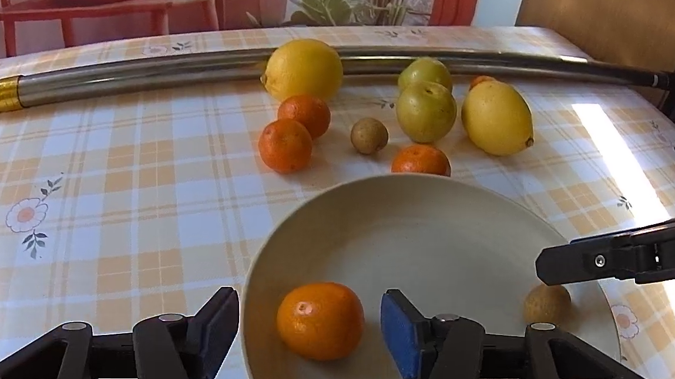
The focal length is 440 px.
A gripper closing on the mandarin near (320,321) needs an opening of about 0.039 meters.
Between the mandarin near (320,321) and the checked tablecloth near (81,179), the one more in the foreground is the mandarin.
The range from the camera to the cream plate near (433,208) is 0.265 meters.
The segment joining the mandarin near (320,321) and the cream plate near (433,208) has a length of 0.120 meters.
